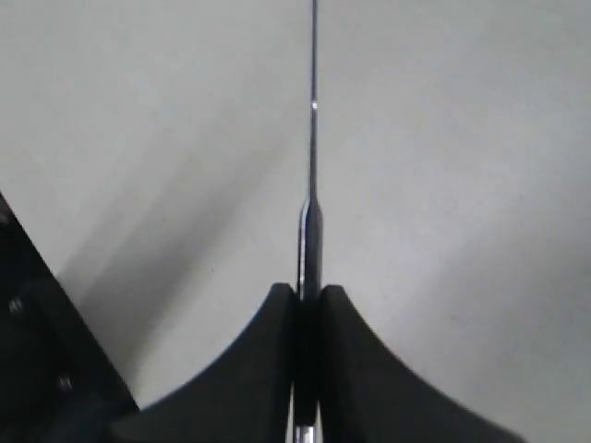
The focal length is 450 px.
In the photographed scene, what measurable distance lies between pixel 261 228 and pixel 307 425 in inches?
7.90

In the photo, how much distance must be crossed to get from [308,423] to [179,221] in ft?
0.800

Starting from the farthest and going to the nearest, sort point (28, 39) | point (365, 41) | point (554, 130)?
point (28, 39) > point (365, 41) > point (554, 130)

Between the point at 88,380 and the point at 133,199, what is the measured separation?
0.135m

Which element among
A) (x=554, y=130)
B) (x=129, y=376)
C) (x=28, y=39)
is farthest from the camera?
(x=28, y=39)

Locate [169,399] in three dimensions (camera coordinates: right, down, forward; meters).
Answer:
(-0.018, 0.028, 0.066)

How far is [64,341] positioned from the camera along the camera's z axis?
345 millimetres

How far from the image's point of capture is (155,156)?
0.342 m

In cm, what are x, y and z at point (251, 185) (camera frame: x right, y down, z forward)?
(-2.9, -1.3, 30.6)

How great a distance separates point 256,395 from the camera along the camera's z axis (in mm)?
66

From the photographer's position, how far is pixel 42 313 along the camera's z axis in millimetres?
355

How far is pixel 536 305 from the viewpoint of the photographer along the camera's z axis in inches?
9.10

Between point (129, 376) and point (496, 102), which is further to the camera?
point (129, 376)

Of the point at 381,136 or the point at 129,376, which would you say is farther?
the point at 129,376

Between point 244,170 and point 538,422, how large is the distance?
0.218 meters

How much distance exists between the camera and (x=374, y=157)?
273 mm

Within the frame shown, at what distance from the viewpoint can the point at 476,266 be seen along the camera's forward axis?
244 mm

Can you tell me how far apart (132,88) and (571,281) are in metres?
0.319

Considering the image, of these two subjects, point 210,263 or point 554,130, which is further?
point 210,263

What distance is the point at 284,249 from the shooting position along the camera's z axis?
0.957 feet

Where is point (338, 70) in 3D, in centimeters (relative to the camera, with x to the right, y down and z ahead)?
(2.8, -8.4, 28.7)

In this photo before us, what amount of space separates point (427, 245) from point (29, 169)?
1.128 ft

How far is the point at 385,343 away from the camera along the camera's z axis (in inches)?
10.24
